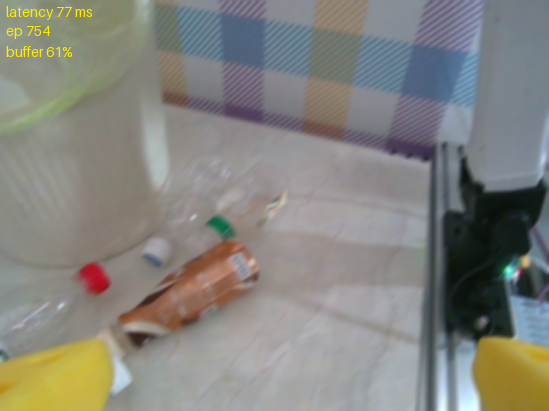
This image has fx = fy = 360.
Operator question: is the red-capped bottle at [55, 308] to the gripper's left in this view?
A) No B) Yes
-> B) Yes
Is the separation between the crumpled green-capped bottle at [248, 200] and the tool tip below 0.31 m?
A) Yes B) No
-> B) No
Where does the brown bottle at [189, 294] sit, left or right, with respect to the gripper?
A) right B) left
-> B) left
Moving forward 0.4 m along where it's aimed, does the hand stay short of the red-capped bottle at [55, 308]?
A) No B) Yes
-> A) No
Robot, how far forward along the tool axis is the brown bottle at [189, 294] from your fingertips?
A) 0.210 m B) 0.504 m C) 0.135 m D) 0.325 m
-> A) 0.210 m
